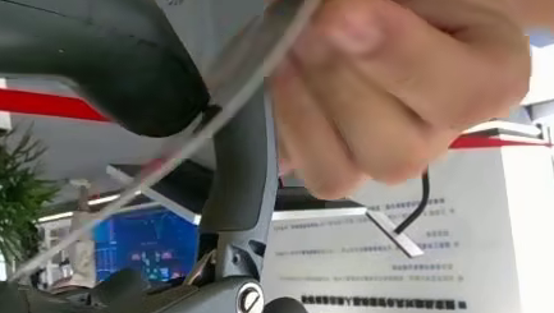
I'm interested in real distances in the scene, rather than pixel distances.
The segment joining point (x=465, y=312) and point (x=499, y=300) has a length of 27.0 cm.
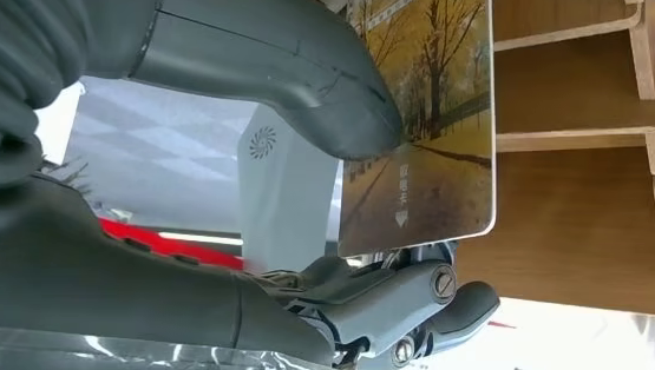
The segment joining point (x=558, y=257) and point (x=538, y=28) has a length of 9.8 cm.
